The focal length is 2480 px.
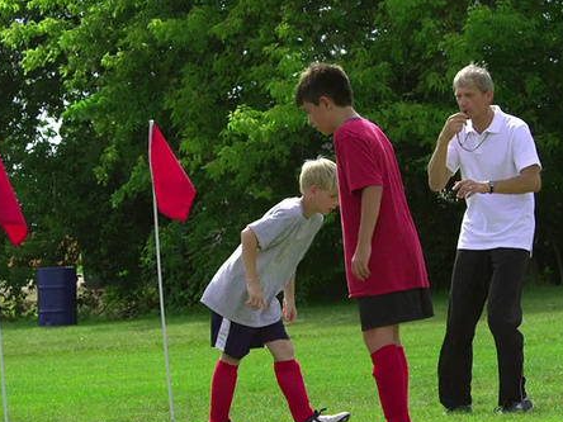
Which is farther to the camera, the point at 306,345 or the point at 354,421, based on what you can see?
the point at 306,345

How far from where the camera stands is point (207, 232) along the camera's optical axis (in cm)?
4822

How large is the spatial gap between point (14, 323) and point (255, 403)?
1268 inches

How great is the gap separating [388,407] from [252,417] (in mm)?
4949

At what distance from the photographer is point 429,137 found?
42.1 metres

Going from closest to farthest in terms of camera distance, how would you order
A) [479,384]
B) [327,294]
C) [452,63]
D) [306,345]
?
[479,384] → [306,345] → [452,63] → [327,294]

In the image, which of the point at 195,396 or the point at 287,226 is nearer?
the point at 287,226

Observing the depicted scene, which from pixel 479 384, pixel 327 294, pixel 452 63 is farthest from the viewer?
pixel 327 294

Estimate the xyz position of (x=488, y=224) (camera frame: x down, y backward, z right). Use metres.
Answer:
(0.08, -14.95, 1.25)

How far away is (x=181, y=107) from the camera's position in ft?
153

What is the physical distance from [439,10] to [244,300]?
29.9m

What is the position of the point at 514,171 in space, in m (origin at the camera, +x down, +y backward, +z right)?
(-0.23, -14.77, 1.39)

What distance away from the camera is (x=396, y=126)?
42.7 meters

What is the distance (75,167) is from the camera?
5489cm

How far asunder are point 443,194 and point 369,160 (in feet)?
121

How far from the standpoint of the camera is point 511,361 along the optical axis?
1498 centimetres

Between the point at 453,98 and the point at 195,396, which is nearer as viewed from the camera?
the point at 195,396

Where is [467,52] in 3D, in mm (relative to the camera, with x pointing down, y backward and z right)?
(-2637, -41238, 3090)

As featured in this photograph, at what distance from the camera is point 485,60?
1717 inches

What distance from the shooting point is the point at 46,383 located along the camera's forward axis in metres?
24.7

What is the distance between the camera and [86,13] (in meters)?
50.3

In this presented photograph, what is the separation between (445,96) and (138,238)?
534 inches

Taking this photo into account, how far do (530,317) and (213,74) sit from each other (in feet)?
49.5
